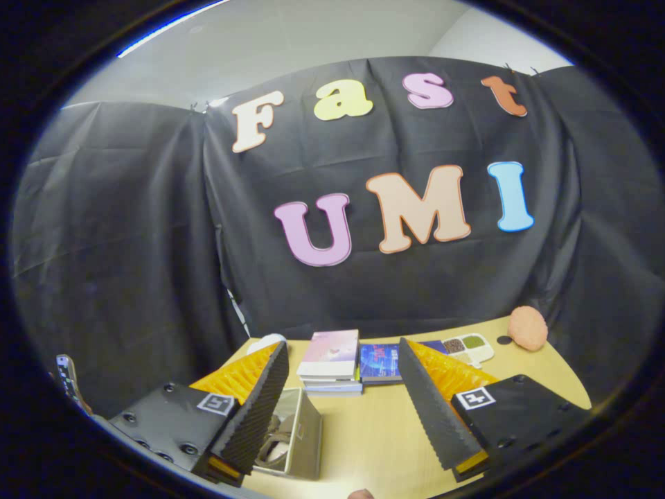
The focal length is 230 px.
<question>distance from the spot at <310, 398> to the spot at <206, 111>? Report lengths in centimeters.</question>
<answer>Around 148.3 centimetres.</answer>
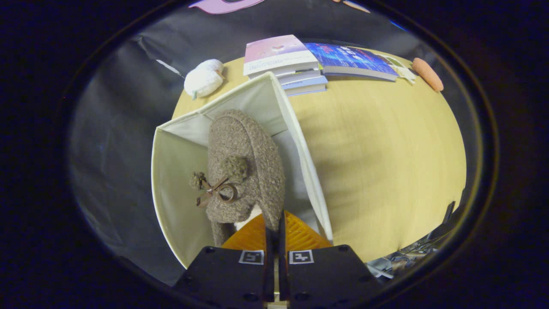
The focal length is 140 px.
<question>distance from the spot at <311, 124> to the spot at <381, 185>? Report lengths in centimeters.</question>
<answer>Around 21.4 centimetres.</answer>
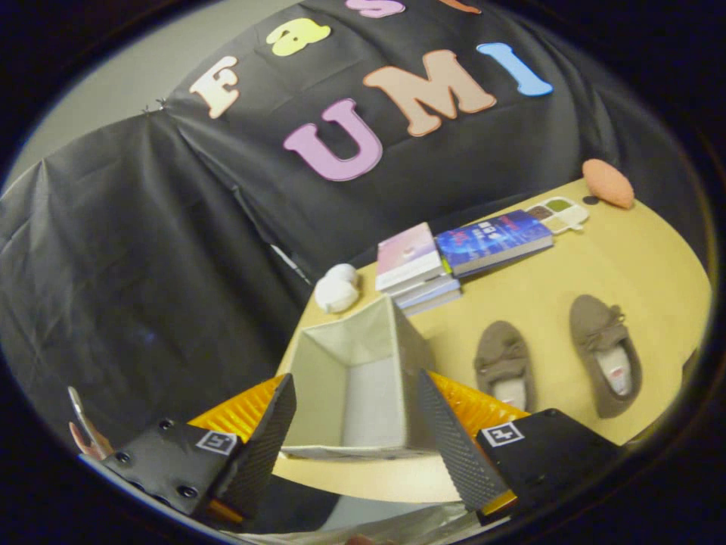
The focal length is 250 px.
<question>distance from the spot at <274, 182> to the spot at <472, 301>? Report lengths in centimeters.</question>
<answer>Around 84.6 centimetres.</answer>
